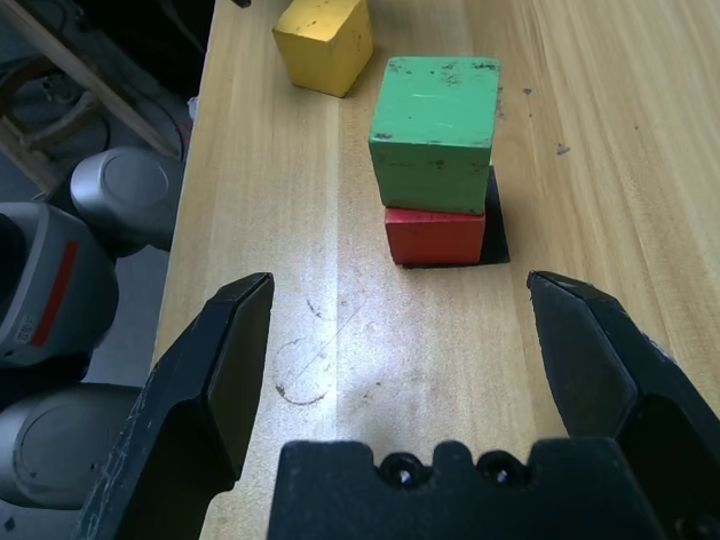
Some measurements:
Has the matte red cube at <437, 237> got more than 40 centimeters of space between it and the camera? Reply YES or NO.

NO

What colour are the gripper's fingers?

The gripper's fingers are black.

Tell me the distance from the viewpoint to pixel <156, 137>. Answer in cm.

135.3 centimeters

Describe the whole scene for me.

A black gripper is open above a light wooden table with a green block stacked on a red one, which sits on a dark patch. A yellow block rests farther back on the table. Off the table's left edge, there are grey rounded pieces of equipment and a dark, cluttered floor.

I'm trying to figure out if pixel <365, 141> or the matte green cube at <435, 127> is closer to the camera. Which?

the matte green cube at <435, 127>

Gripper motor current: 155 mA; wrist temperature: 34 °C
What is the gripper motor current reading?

The gripper motor current is 155 mA.

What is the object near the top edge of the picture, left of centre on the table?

A yellow block.

